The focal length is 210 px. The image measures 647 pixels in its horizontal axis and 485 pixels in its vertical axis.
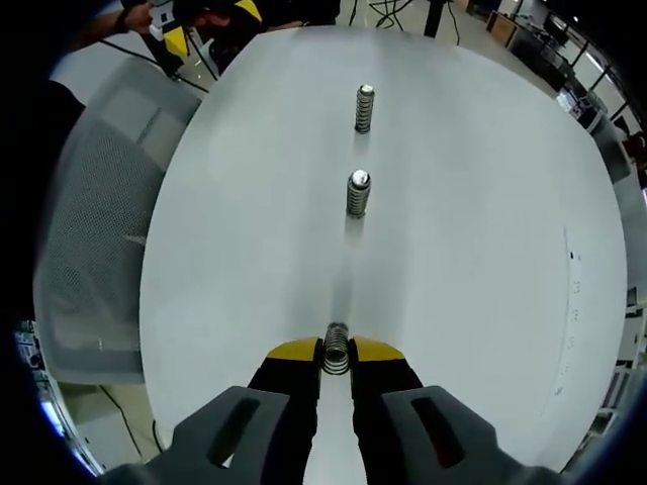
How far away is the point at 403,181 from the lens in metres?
0.19

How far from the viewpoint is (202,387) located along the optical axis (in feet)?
0.51

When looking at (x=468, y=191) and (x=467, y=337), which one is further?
(x=468, y=191)

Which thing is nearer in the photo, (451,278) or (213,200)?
(451,278)

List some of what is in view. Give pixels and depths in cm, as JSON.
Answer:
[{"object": "spring", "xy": [336, 349], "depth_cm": 11.0}]

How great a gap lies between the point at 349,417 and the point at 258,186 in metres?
0.23

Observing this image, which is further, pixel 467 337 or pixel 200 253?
pixel 200 253

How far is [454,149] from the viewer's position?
0.642 feet

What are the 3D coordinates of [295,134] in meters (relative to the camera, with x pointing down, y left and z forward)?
(-0.121, 0.039, 0.205)

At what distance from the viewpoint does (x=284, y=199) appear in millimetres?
190

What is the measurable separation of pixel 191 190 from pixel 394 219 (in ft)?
0.72

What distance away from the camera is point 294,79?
9.04 inches

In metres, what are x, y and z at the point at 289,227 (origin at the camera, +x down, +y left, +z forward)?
(-0.017, 0.037, 0.184)

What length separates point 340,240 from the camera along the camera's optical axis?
18.0 centimetres

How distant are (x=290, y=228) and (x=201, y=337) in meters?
0.14

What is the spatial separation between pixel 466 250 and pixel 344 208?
0.12 meters

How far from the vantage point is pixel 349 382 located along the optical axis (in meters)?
0.15

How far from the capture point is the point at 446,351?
0.16 m
